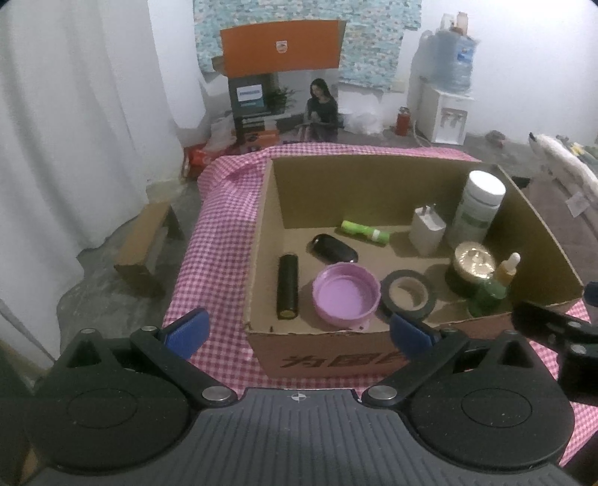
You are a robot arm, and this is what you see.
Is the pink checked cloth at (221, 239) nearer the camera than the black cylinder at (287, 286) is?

No

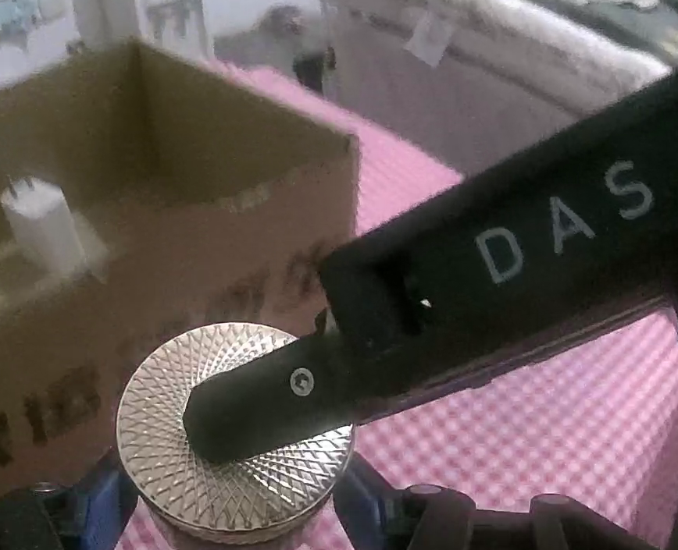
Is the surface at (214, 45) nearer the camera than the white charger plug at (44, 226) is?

No

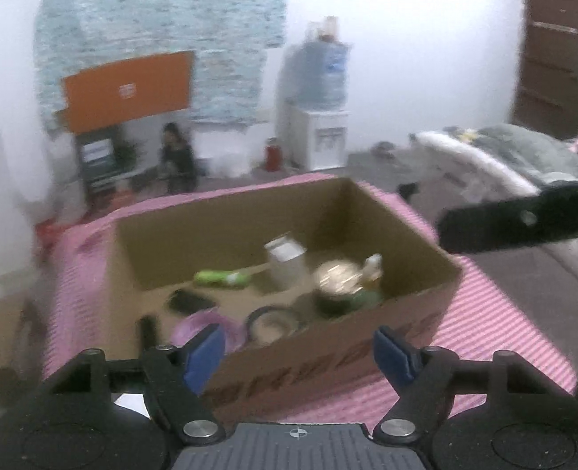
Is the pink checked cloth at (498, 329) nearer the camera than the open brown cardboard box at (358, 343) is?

No

